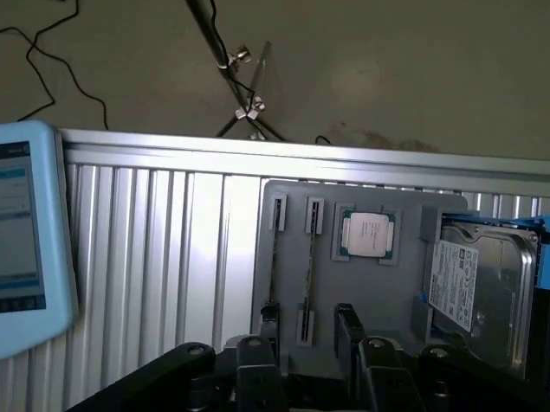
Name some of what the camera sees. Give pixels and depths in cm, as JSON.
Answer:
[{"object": "square silver chip", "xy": [369, 234], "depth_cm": 33.2}, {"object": "grey plastic holder", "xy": [404, 259], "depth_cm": 34.4}, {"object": "ribbed metal table", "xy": [154, 241], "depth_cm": 35.7}]

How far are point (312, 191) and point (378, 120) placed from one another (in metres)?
0.94

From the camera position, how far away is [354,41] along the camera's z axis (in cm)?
118.0

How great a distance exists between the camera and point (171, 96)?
1.17m

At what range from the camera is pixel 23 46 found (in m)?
1.18

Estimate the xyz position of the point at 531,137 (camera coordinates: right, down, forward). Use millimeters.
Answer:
(881, -237, 1164)

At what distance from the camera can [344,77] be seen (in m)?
1.18

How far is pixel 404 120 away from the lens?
1178 mm

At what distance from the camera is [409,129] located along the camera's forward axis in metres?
1.18

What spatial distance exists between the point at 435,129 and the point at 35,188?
1.18 m

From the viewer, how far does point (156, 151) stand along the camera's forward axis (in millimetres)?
357

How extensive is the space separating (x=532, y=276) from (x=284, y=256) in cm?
20.5

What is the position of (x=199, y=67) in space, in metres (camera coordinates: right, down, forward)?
(-0.259, -0.478, 1.171)

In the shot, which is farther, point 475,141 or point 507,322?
point 475,141

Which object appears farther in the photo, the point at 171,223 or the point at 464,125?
the point at 464,125

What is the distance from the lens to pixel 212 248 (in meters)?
0.36

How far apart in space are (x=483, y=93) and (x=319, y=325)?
1187mm
